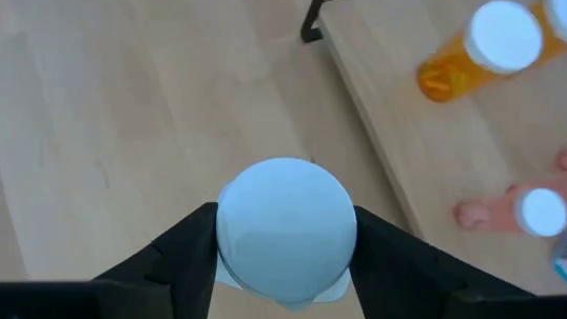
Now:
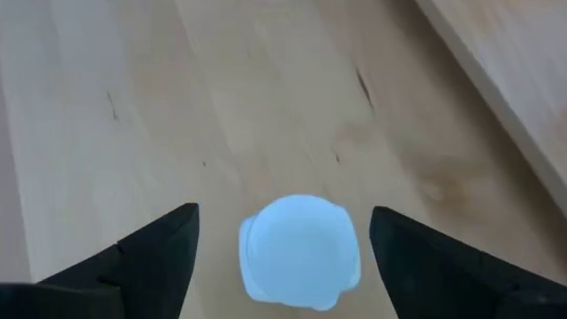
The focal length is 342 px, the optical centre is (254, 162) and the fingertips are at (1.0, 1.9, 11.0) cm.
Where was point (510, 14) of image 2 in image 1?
[417, 131]
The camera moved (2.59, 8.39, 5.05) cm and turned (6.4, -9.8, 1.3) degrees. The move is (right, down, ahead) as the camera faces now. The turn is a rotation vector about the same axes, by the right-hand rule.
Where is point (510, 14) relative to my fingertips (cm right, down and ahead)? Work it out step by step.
Match in image 1: (417, 131)
Lens distortion: small
With the camera's turn undone = (417, 131) rotated by (-6.4, 9.8, -1.3) degrees = (495, 163)
Disparity in y = 163 - 14 = 149 px
Pixels from centre = 163 - 162 = 1 px
Depth = (focal length × move down - pixels from centre × move ahead) / disparity = (342 × 8.39 - 1 × 5.05) / 149 = (2869.38 - 5.05) / 149 = 2864.33 / 149 = 19.2 cm
Right of the camera ≈ 14.6 cm
Down from the camera ≈ -8.4 cm
Offset = (right, down, depth) - fingertips = (14.6, -8.4, 19.2) - (1.0, 1.9, 11.0) = (13.6, -10.3, 8.2) cm
If I closed now, would that point be between the fingertips? no
